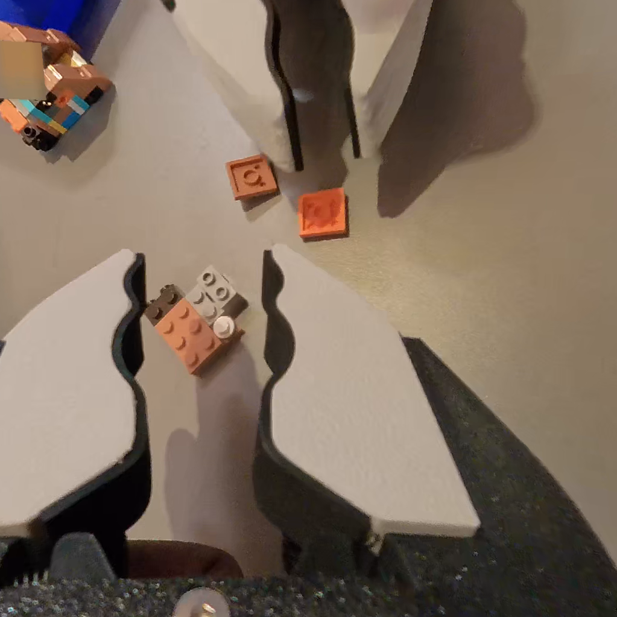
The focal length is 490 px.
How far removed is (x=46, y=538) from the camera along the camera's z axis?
0.059 metres

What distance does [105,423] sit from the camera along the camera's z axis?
0.072 metres

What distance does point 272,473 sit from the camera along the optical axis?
2.89 inches

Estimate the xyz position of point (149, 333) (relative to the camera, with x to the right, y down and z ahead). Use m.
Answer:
(-0.064, 0.010, 0.183)

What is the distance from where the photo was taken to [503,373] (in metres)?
0.154

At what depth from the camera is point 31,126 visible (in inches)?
8.00

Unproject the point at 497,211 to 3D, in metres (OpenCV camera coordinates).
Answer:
(0.055, -0.030, 0.165)

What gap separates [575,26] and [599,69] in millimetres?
18

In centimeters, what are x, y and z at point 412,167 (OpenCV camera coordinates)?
(3.3, -4.8, 17.5)

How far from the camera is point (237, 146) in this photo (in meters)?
0.194

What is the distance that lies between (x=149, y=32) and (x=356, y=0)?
0.147 m

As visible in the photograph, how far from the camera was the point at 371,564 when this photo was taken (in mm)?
70

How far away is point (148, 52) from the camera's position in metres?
0.221

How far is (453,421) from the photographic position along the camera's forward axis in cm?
8.4
